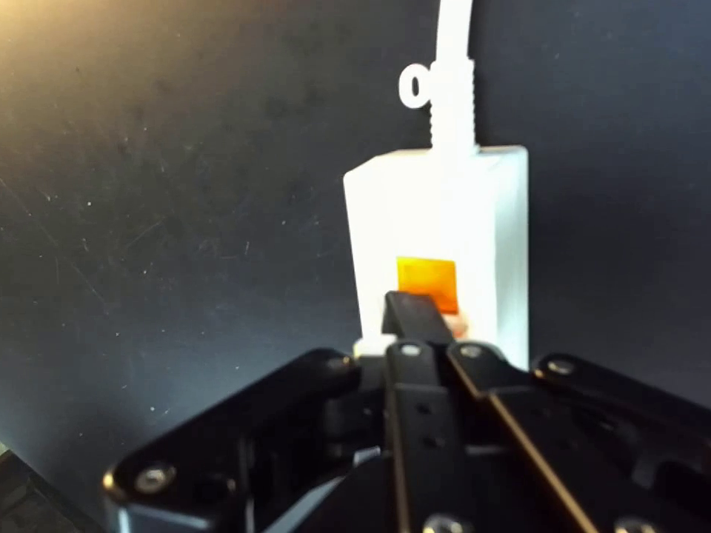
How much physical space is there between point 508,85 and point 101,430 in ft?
1.40

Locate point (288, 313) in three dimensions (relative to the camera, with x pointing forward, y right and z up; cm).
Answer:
(28.3, -3.5, -2.5)

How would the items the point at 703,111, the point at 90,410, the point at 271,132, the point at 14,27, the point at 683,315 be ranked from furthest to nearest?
the point at 90,410
the point at 14,27
the point at 271,132
the point at 683,315
the point at 703,111

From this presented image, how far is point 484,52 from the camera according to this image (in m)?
0.19

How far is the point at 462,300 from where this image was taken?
179 millimetres

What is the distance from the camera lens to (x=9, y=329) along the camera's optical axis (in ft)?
1.55

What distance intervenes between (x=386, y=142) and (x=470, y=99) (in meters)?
0.04

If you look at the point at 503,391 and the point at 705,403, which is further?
the point at 705,403

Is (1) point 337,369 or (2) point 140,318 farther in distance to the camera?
(2) point 140,318

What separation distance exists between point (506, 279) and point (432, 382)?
81mm

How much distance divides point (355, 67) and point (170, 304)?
19.5 centimetres

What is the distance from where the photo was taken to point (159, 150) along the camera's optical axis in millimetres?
287

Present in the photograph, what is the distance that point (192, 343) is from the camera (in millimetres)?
336

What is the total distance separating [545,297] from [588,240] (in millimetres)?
27

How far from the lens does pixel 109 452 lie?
18.01 inches

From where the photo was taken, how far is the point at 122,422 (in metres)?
0.42

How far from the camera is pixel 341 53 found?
0.21 m

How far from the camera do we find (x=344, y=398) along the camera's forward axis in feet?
0.39

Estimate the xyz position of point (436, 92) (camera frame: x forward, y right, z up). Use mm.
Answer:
(189, 27, 60)

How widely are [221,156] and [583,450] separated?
0.720ft

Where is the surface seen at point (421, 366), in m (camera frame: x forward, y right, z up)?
(0.123, 0.014, -0.022)

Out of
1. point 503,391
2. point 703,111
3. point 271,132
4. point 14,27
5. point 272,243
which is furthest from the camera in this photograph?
point 14,27

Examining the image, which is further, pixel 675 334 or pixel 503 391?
pixel 675 334
